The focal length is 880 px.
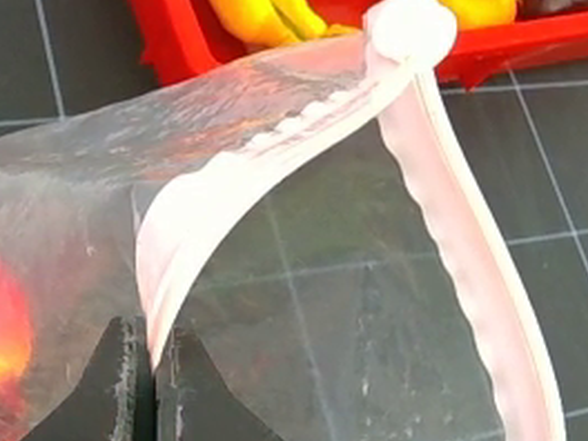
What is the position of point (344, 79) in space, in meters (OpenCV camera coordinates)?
(0.010, -0.029, 0.182)

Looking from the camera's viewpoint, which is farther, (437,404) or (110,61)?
(110,61)

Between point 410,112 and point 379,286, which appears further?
point 379,286

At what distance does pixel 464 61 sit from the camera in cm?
54.7

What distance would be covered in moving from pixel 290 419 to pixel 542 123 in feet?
1.438

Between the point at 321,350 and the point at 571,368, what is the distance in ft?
1.176

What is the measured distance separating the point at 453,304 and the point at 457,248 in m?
0.015

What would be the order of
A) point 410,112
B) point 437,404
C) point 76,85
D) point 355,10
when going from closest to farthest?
1. point 410,112
2. point 437,404
3. point 76,85
4. point 355,10

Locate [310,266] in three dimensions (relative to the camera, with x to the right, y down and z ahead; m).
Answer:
(0.004, 0.012, 0.224)

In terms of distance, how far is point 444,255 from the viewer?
0.205 m

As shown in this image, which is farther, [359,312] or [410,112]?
[359,312]

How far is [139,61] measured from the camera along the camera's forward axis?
0.504 metres

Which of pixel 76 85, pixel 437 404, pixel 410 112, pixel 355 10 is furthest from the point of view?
pixel 355 10

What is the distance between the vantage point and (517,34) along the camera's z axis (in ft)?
1.716

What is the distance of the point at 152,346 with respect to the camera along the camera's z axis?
126 mm

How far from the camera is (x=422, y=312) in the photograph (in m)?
0.214

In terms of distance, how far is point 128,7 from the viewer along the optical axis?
1.695ft

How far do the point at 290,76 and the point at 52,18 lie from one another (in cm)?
33.9

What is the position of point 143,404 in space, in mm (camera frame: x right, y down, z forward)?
(-19, 23, 110)

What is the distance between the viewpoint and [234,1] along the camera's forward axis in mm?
491

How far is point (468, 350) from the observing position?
0.210 m

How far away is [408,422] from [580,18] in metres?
0.398

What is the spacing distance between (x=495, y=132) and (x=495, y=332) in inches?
16.15
